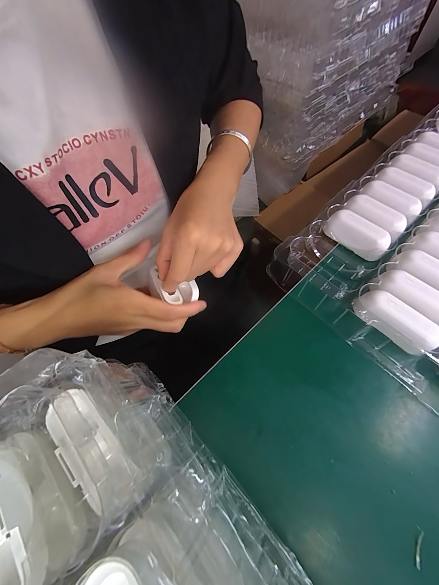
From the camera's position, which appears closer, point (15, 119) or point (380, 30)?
point (15, 119)

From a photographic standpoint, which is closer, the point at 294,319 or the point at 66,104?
the point at 66,104

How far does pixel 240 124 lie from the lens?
0.949 ft

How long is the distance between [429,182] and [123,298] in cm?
34.3

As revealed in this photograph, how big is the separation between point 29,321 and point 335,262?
11.78 inches

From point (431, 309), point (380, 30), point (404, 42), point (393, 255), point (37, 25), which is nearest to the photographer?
point (37, 25)

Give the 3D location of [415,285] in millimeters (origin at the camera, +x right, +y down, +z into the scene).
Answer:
(168, -6, 193)

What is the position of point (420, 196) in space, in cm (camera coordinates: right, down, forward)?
(21.3, -10.1, 23.7)

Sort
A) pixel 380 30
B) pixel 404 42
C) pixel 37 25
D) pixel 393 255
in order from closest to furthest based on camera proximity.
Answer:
pixel 37 25, pixel 393 255, pixel 380 30, pixel 404 42

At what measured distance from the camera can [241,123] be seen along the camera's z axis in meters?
0.289

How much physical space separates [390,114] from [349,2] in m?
0.923

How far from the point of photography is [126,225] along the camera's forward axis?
23.9 centimetres

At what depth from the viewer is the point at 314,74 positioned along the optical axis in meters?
0.565

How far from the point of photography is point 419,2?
0.649m

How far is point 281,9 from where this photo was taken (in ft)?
1.803

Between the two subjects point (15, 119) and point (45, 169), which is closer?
point (15, 119)

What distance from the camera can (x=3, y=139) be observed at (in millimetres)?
137

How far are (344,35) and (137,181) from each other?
711 millimetres

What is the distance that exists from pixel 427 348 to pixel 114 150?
29.7 centimetres

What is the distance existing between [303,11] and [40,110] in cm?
73.9

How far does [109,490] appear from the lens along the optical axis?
0.111 m

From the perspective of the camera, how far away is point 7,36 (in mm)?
115

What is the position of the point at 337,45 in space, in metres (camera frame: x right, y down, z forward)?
(0.285, -0.597, 0.541)
